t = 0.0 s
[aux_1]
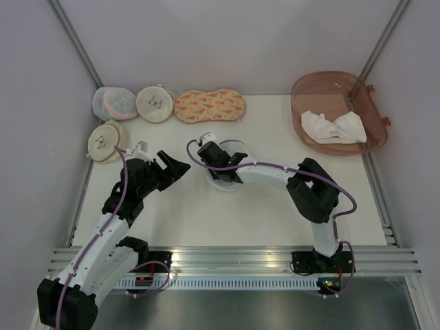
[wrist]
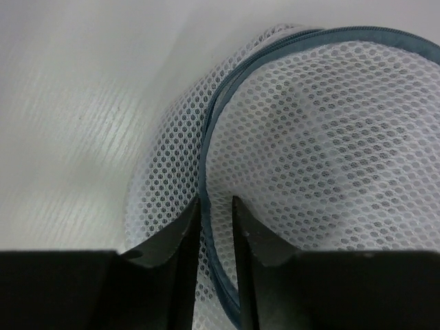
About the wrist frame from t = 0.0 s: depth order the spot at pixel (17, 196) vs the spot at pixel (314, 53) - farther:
spot at pixel (17, 196)
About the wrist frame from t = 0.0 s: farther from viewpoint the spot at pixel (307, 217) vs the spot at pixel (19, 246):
spot at pixel (19, 246)
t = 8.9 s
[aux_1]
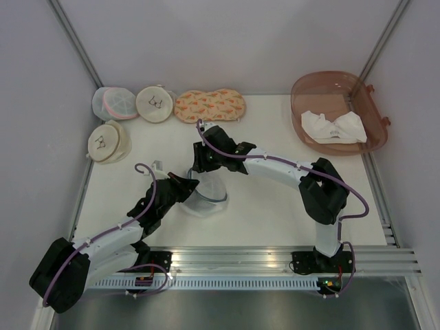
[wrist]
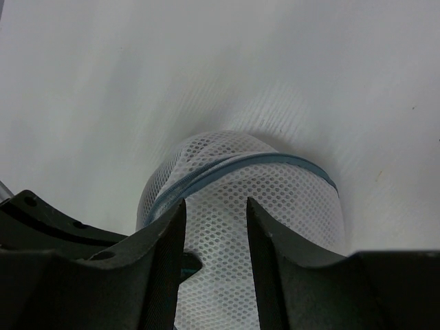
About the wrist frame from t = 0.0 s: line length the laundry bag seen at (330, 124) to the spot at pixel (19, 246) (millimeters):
215
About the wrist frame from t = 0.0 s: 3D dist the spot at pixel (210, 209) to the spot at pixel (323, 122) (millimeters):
74
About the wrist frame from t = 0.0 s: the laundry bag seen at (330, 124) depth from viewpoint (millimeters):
131
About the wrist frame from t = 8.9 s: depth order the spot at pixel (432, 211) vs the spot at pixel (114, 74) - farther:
spot at pixel (114, 74)
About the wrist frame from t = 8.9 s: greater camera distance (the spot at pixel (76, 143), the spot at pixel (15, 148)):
spot at pixel (15, 148)
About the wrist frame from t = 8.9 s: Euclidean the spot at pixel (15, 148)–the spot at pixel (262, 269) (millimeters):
458
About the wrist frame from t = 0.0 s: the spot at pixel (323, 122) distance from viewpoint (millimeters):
132
